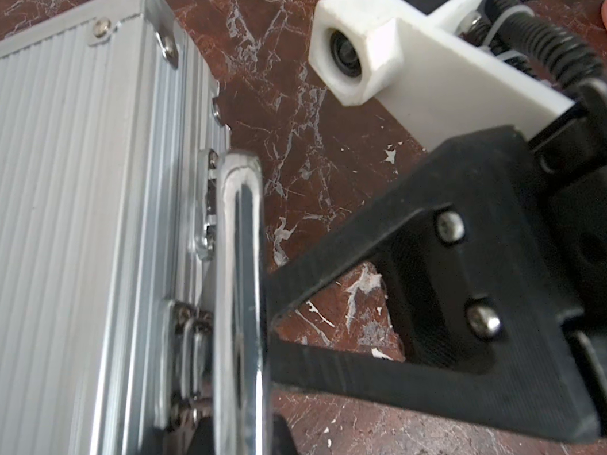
Looking through the camera, the spot at 91,25 is about 11.1 centimeters away.
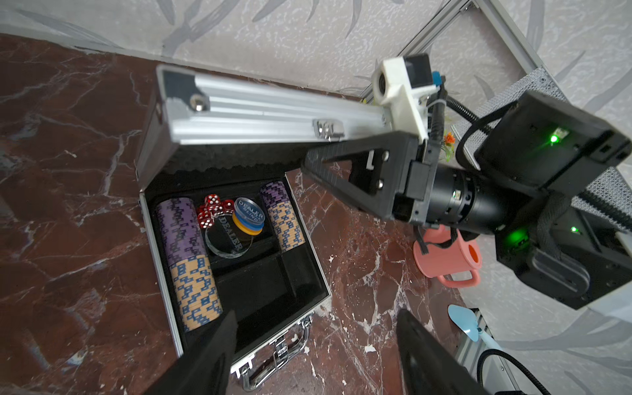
Looking through the camera, the spot at 182,190 is about 27.1 centimeters away.
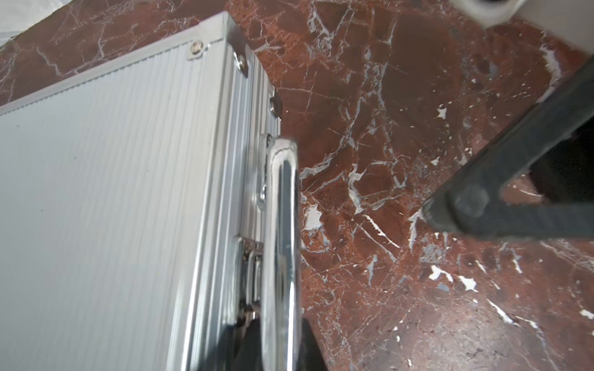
Looking through the camera, the spot at 349,136 is about 24.5 centimeters away.
